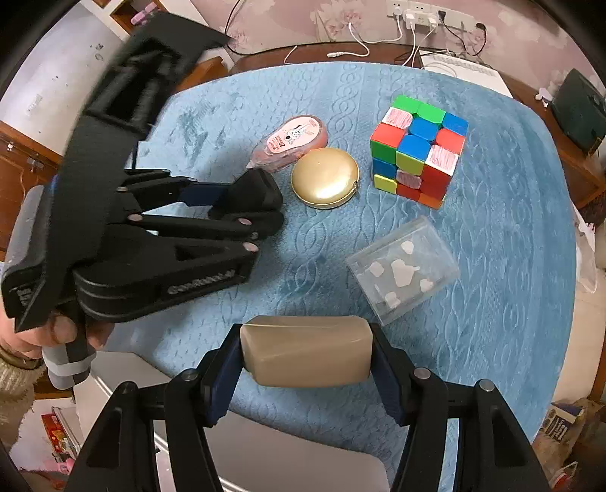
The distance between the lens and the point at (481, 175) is 0.144 m.
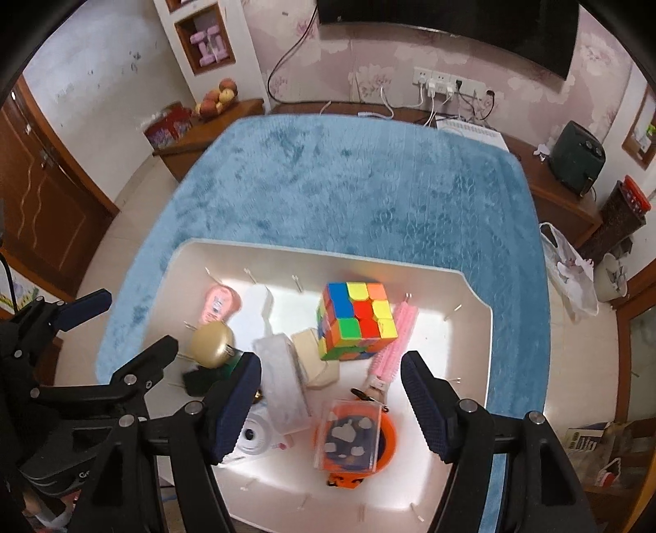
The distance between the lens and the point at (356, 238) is 0.315 m.
